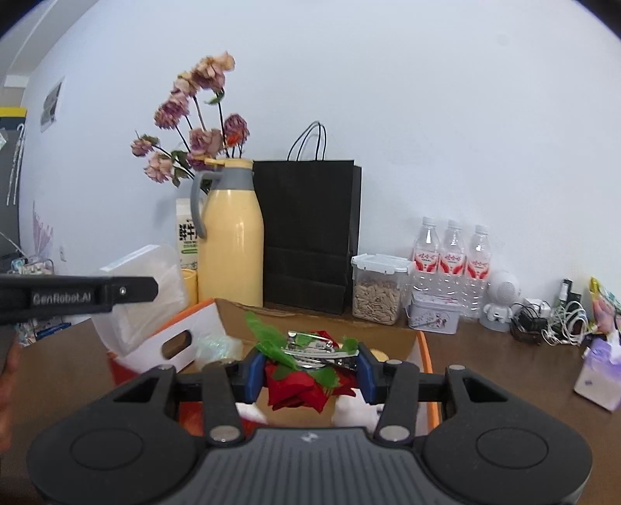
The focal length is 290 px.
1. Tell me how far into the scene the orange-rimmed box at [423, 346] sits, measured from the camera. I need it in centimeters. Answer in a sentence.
The orange-rimmed box at [423, 346] lies at roughly 33.0 cm from the camera.
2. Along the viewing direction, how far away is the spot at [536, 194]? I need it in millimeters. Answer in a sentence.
Measured from the camera, the spot at [536, 194] is 522 mm away.
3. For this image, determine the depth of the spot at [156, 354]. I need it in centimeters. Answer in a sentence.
The camera sees the spot at [156, 354] at a depth of 31.7 cm.
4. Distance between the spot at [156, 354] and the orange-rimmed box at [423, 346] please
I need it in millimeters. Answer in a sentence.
From the spot at [156, 354] to the orange-rimmed box at [423, 346] it is 332 mm.
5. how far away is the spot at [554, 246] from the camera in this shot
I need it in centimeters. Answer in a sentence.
The camera sees the spot at [554, 246] at a depth of 53.0 cm.
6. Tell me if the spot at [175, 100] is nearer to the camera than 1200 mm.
Yep
